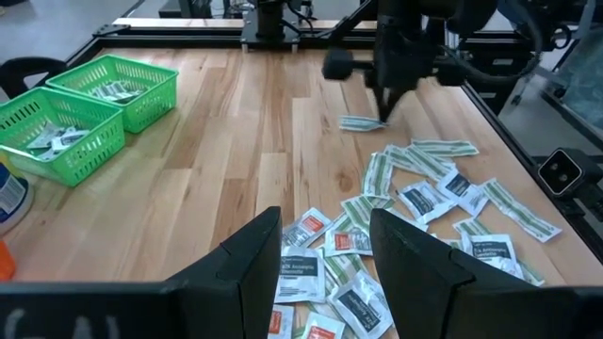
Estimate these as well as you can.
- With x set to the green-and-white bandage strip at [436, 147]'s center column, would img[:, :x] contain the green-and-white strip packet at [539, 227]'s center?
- no
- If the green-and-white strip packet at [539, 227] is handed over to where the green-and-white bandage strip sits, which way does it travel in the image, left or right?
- left
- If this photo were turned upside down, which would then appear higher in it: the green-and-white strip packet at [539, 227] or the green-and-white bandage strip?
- the green-and-white strip packet
